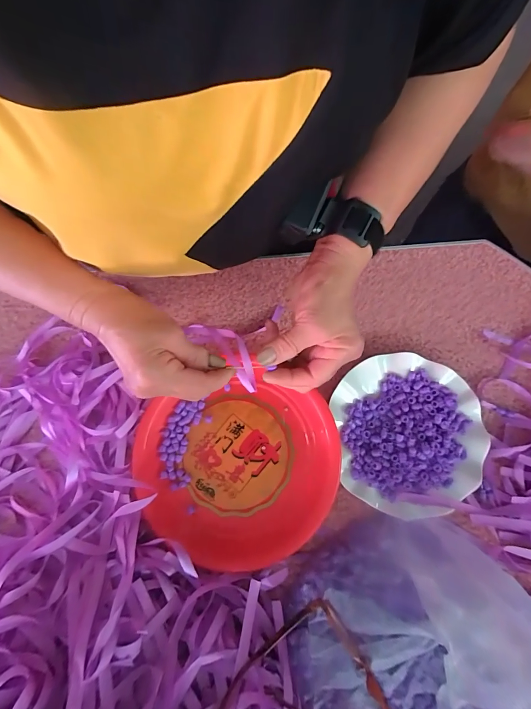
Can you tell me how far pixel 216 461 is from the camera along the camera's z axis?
15.50 inches

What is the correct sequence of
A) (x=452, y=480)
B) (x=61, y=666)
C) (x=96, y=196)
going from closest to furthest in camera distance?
(x=96, y=196), (x=61, y=666), (x=452, y=480)

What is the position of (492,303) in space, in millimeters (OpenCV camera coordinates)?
(313, -70, 455)

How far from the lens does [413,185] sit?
301mm

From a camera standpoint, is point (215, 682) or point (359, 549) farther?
point (359, 549)

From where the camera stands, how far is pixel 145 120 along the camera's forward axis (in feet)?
0.547

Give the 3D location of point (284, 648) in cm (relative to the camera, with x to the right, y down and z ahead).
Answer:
(1.9, 28.6, 32.1)

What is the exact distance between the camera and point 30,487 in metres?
0.387

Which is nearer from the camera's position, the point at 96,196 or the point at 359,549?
the point at 96,196

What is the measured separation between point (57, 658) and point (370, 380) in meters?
0.407

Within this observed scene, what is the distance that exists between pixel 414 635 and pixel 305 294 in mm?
334

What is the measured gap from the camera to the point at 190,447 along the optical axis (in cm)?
39.7

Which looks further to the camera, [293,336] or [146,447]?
[146,447]

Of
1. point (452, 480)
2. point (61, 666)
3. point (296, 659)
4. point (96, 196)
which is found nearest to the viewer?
point (96, 196)

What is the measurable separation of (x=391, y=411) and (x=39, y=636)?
1.358 feet

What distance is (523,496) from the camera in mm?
378

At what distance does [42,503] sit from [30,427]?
90mm

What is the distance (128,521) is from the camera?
0.345 m

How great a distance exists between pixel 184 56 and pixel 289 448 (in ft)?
1.170

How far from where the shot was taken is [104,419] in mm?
390

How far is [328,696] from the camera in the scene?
30.8cm

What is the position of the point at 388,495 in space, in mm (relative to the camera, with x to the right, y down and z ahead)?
(138, 158, 369)

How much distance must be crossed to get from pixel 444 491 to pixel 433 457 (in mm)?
39
